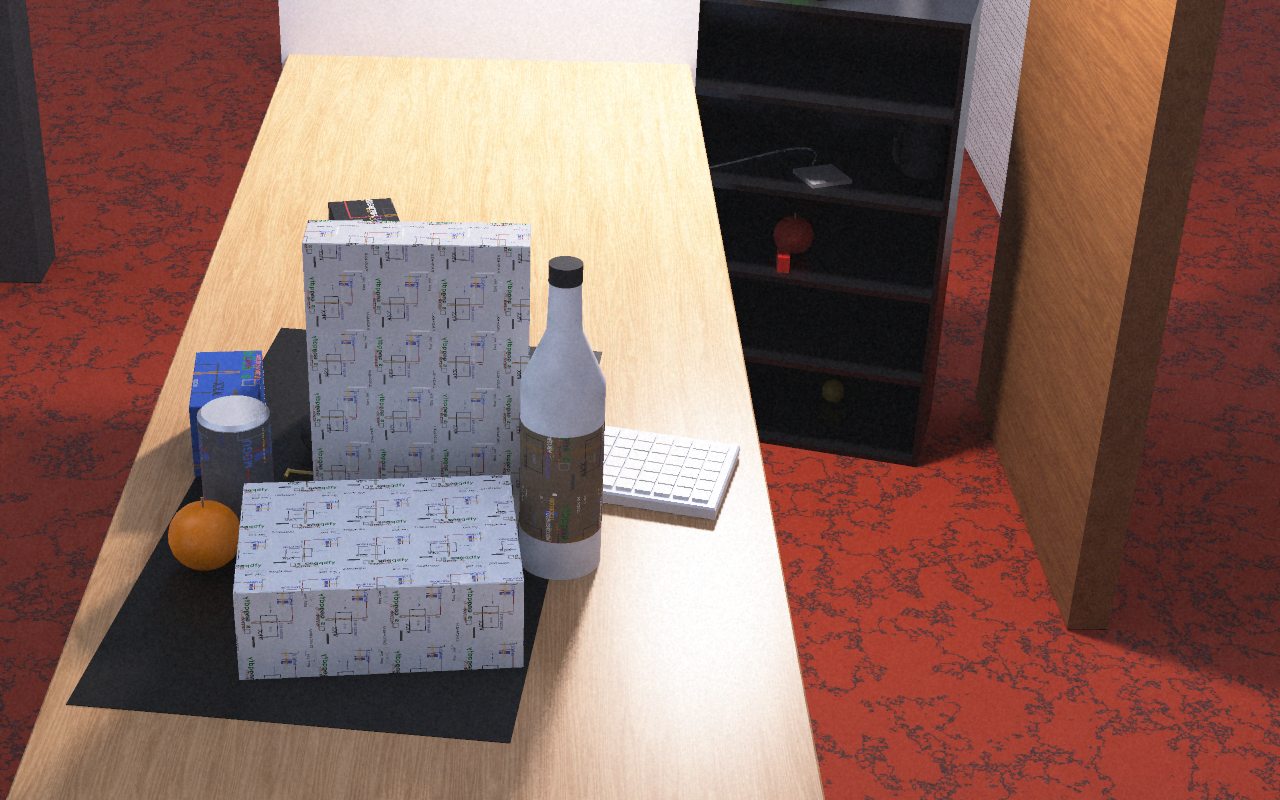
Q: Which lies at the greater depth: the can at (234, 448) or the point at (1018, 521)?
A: The point at (1018, 521)
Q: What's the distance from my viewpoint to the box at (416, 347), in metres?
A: ~1.73 metres
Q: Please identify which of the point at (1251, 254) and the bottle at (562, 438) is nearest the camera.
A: The bottle at (562, 438)
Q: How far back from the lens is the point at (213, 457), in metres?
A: ~1.76 metres
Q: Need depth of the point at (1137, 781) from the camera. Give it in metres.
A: ~2.74 metres
